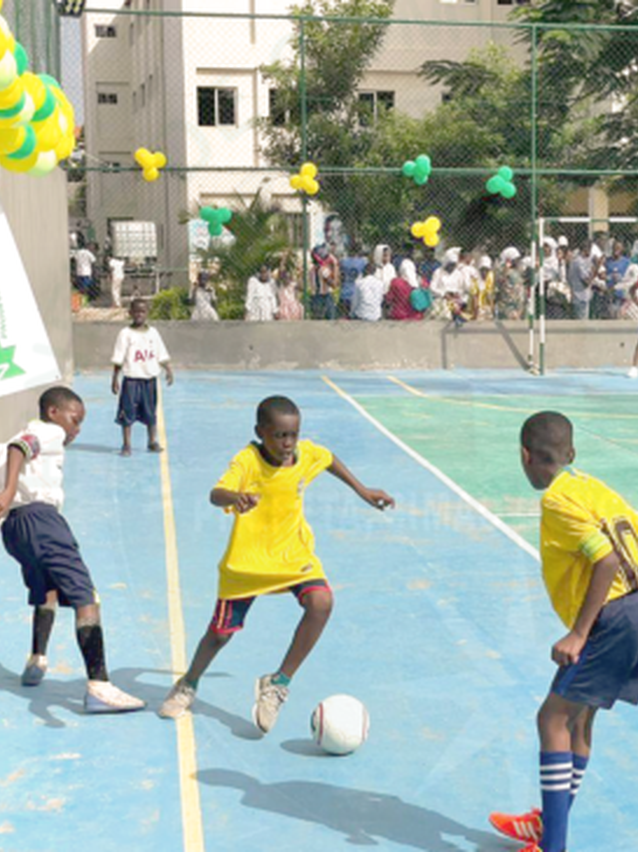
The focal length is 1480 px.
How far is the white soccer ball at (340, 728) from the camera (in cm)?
626.6
